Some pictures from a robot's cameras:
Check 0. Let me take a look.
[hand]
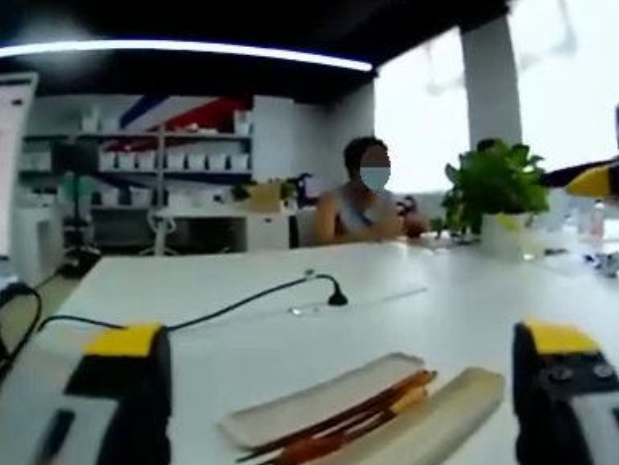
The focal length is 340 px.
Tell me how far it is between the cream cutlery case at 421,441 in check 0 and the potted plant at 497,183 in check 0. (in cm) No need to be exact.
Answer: Just about 92 cm.
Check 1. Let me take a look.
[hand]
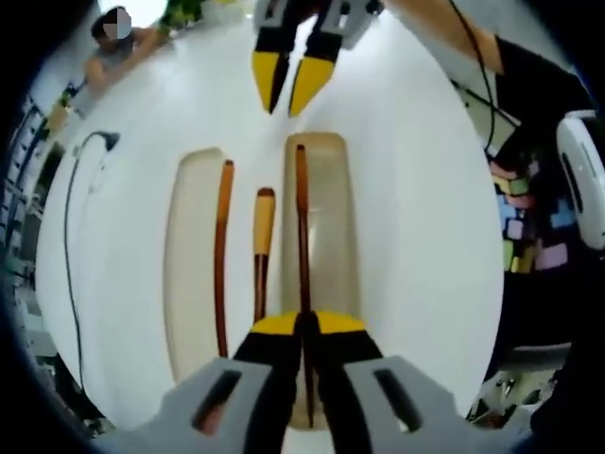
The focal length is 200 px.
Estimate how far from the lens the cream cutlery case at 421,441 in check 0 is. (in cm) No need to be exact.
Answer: The camera is 24 cm from the cream cutlery case at 421,441 in check 0.
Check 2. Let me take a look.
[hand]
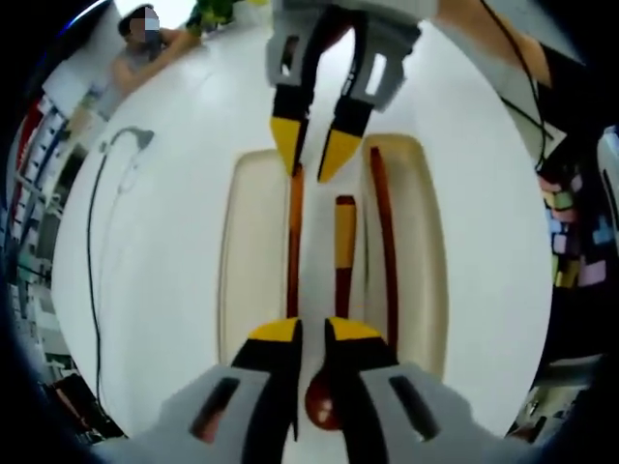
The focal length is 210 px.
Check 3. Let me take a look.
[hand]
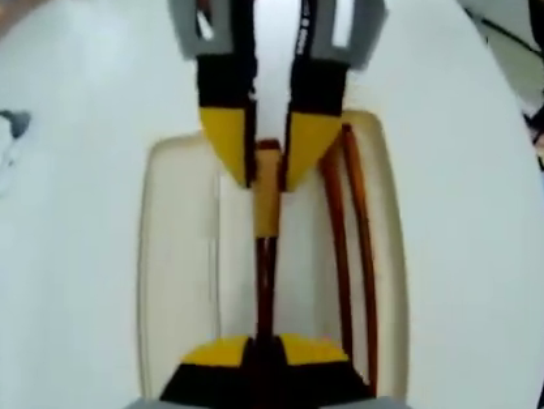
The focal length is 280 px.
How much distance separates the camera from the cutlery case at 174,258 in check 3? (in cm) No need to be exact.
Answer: The camera is 17 cm from the cutlery case at 174,258 in check 3.
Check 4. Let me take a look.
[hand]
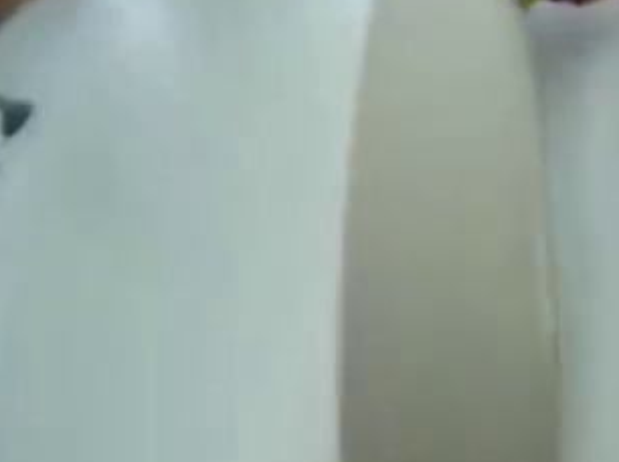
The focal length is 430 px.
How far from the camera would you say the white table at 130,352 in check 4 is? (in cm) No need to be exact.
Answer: 17 cm or so.
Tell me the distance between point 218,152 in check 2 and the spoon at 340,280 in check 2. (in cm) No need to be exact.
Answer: About 17 cm, straight-line.
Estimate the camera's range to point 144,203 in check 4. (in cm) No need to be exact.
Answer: About 21 cm.
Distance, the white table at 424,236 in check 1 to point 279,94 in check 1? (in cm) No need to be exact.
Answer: Roughly 16 cm in a straight line.
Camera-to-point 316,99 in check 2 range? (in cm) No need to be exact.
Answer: It's roughly 20 cm from the lens.
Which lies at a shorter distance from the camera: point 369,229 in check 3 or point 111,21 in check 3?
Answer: Point 369,229 in check 3 is the nearer one.
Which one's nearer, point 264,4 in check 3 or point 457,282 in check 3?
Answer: It looks like point 457,282 in check 3 is nearer.
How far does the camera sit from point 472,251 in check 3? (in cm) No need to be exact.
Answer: Point 472,251 in check 3 sits about 16 cm away.
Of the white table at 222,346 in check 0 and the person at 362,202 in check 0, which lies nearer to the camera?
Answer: The white table is closer.
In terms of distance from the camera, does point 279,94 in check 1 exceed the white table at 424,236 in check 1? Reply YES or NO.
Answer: NO
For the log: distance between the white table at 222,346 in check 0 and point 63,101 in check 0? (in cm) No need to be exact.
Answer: It comes to 538 cm.
